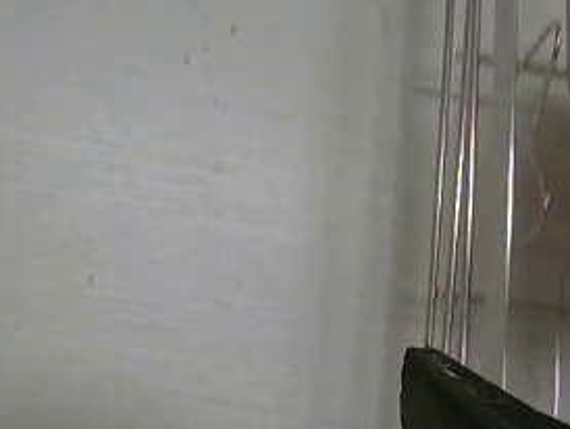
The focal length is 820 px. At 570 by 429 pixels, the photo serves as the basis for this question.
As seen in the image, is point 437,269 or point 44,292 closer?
point 44,292

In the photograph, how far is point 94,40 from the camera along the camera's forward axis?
0.364m

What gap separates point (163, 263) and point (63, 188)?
0.054 m

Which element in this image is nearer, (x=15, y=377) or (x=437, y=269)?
(x=15, y=377)

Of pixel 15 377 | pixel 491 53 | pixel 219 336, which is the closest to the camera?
pixel 15 377

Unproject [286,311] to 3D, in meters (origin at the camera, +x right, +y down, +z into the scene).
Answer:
(0.000, 0.043, 0.358)

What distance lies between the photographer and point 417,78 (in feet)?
1.310

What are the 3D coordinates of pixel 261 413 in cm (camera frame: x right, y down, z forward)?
(-1.0, 8.5, 34.6)

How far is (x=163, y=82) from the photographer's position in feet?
1.208

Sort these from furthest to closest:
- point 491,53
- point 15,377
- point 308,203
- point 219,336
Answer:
point 491,53 → point 308,203 → point 219,336 → point 15,377

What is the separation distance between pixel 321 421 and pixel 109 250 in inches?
4.62

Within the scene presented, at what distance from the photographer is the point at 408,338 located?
14.55 inches

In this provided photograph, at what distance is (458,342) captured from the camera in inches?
14.74

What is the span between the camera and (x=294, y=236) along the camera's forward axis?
14.44 inches

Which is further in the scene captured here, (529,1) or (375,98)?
(529,1)

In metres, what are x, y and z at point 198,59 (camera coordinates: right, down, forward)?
(-0.040, -0.070, 0.375)

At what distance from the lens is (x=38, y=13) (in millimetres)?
361

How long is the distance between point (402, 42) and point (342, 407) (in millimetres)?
174

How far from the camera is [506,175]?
39.9cm

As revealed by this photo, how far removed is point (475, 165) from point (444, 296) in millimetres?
65

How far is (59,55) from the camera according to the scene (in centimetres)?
35.9

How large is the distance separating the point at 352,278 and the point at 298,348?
0.041 m

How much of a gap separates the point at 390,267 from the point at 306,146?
6.6 centimetres
